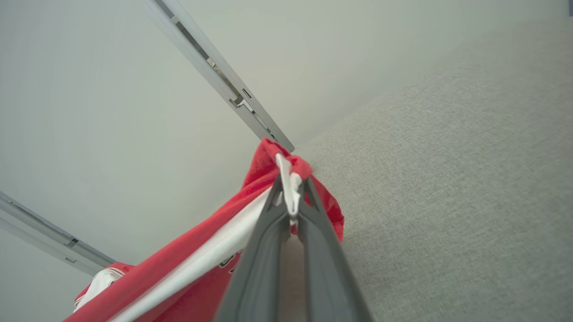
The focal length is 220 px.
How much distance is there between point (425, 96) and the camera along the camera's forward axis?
1.016 ft

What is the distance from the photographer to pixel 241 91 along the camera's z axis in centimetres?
67.6

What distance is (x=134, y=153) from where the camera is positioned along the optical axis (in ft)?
2.512

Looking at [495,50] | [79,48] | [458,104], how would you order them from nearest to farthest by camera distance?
[458,104], [495,50], [79,48]

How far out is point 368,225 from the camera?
21.4cm

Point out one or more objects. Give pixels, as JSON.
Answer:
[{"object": "leg hem", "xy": [286, 171]}]

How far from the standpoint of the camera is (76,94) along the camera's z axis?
657 mm

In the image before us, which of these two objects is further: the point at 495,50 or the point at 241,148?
the point at 241,148

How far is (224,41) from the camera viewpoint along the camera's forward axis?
606 mm

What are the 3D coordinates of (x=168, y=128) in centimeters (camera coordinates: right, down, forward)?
(-38.7, -10.3, 72.5)

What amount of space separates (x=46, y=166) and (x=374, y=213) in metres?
1.115

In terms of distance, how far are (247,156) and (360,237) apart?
2.007 ft

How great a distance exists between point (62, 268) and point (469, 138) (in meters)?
1.348

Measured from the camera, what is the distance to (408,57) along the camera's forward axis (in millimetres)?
636

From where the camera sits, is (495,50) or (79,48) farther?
(79,48)

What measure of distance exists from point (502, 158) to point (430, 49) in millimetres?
594

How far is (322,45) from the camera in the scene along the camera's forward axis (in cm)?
61.8

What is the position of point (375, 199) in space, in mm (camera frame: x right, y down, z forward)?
(94, 42, 230)
